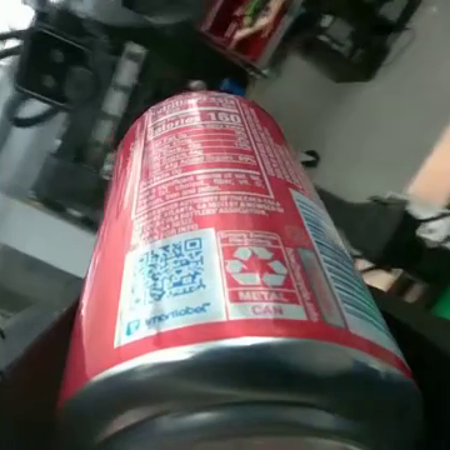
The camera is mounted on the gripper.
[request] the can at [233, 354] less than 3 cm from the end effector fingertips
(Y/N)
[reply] N
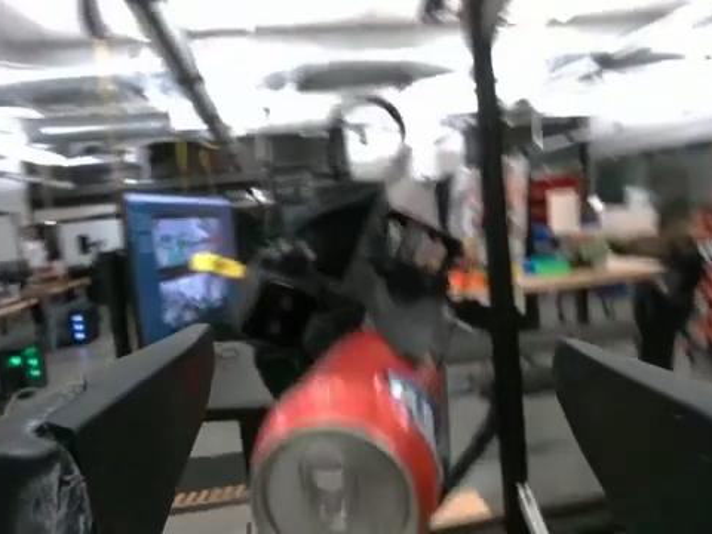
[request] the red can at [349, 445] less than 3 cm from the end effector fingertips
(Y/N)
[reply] N
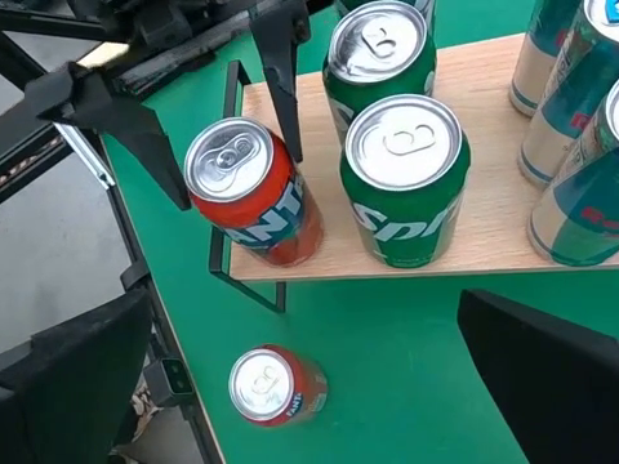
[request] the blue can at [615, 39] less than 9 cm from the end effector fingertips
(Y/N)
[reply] N
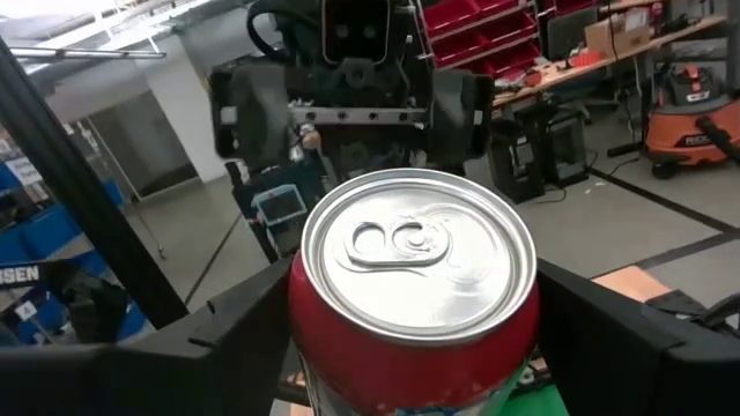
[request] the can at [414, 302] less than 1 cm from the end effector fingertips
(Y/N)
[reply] N
